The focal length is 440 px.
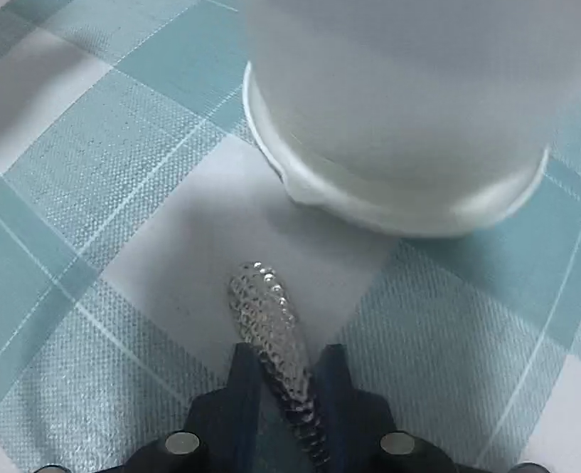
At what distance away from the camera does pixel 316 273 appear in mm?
128

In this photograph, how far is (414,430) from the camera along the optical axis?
0.357 ft

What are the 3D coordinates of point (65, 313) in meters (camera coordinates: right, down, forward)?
(-0.069, 0.023, 0.120)

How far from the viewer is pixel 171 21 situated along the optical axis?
17.3 cm

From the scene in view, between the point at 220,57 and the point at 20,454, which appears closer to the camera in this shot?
the point at 20,454

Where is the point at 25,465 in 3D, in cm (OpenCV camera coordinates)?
(-7.9, 6.8, 10.0)

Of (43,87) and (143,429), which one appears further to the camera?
(43,87)

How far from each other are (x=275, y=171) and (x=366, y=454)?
9.2cm

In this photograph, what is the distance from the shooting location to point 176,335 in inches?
4.69

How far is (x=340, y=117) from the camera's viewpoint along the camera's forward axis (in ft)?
0.337

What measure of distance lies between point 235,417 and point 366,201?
7.1cm

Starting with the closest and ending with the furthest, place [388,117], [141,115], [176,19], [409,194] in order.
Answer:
1. [388,117]
2. [409,194]
3. [141,115]
4. [176,19]

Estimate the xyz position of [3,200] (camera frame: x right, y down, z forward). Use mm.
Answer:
(-105, -14, 136)

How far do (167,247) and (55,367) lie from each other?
0.168ft

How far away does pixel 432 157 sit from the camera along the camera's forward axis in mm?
104

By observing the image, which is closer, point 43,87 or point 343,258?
point 343,258

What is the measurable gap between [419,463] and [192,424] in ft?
0.153

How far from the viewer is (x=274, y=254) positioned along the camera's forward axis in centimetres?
13.0

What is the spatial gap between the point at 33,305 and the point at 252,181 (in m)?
0.082

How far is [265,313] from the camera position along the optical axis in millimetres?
120

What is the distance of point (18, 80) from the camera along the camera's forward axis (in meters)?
0.161

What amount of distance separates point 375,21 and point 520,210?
97mm

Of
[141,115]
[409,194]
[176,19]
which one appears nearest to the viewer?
[409,194]
